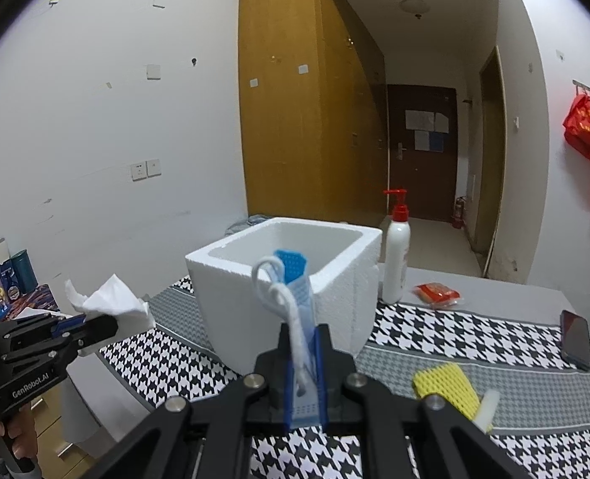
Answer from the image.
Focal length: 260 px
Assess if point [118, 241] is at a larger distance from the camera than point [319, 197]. No
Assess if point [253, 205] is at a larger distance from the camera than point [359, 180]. No
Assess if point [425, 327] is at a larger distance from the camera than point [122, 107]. No
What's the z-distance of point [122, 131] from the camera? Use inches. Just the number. 36.1
